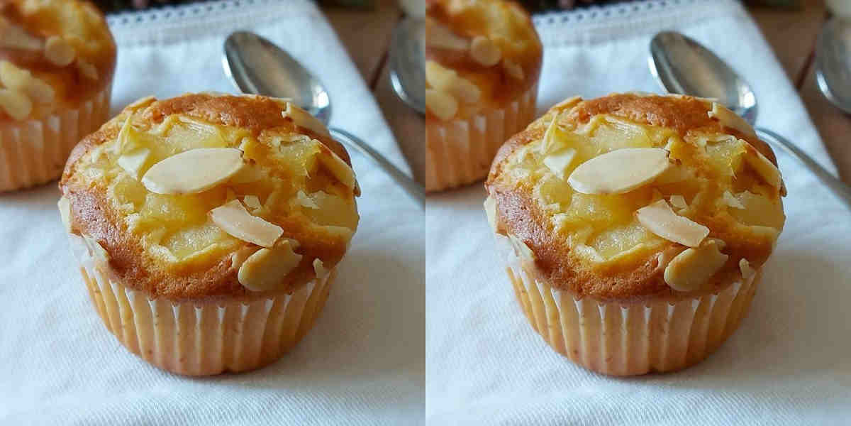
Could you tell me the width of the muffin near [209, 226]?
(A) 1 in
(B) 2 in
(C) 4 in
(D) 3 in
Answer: D
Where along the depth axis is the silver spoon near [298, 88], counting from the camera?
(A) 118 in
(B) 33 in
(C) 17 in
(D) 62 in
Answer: C
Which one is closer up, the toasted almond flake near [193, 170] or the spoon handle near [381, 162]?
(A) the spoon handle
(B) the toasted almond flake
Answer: B
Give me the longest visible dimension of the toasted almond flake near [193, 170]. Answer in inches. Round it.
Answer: 1 in
